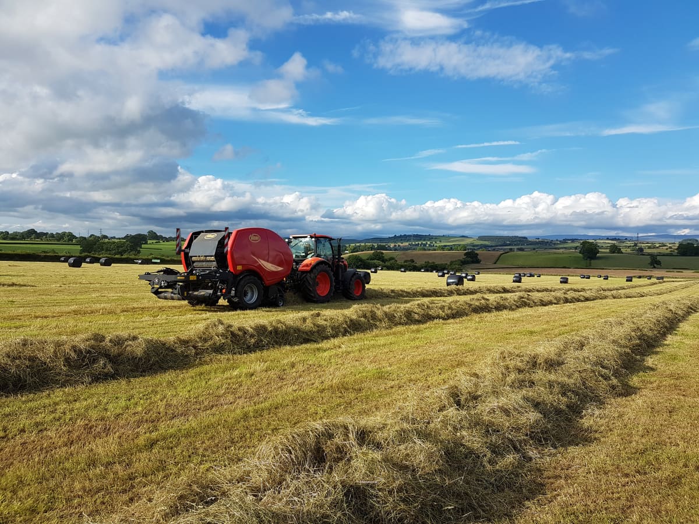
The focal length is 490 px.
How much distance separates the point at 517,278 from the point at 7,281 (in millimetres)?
33077

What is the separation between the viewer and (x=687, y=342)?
34.7ft

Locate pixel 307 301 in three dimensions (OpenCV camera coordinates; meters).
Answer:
(-1.34, 1.29, 15.86)

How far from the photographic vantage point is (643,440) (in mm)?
4891

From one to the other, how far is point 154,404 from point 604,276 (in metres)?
53.0

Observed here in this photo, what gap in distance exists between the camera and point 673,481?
405 centimetres

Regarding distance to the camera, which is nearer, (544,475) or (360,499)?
(360,499)

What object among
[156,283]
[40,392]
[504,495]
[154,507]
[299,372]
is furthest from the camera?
[156,283]

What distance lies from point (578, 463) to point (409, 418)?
1.52 metres

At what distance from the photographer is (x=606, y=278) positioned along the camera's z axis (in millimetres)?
49250

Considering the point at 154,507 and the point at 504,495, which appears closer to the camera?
the point at 154,507

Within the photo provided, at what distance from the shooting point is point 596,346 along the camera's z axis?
27.6 feet

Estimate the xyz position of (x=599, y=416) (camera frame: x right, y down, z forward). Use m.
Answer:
(2.84, 1.75, 5.57)

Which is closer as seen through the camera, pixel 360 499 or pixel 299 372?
pixel 360 499

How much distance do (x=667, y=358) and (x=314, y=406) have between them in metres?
6.95

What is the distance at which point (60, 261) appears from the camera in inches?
1700

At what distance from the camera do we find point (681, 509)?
11.9 ft

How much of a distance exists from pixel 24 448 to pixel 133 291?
14194 millimetres

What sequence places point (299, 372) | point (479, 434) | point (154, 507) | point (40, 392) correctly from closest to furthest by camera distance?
point (154, 507), point (479, 434), point (40, 392), point (299, 372)

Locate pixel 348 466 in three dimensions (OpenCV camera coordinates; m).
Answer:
(-0.01, 1.53, 3.68)

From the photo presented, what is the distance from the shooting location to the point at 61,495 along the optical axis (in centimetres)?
352

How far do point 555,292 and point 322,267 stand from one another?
39.7 ft

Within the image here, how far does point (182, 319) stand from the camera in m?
11.0
